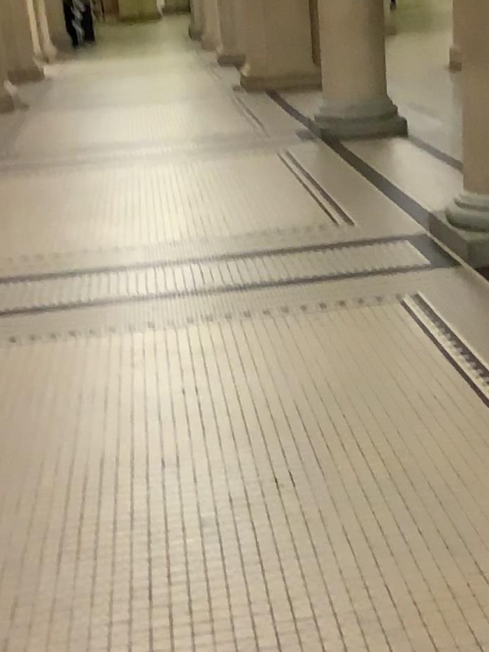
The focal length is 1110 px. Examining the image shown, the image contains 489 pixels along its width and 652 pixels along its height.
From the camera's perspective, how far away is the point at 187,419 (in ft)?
11.5

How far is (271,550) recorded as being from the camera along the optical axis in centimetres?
268

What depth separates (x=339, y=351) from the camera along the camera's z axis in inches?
158

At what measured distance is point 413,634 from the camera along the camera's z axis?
90.2 inches

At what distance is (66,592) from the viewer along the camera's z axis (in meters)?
2.58

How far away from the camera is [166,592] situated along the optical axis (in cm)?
254

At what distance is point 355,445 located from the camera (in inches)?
126

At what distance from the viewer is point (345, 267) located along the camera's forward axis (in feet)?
16.3
